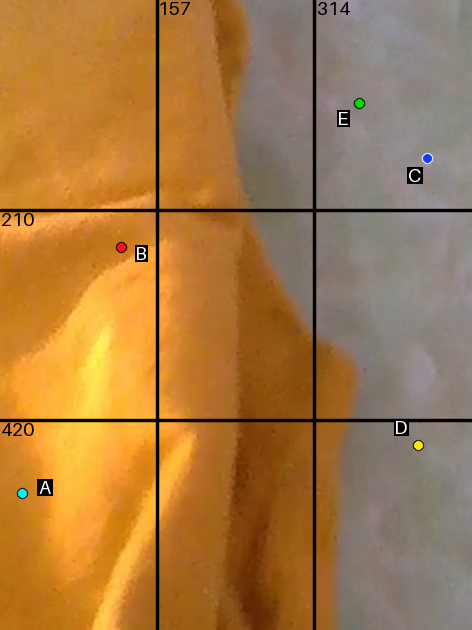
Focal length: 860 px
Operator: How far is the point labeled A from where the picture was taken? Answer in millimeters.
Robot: 146 mm
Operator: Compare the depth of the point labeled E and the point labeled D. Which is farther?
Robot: the point labeled E
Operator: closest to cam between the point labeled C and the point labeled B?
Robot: the point labeled B
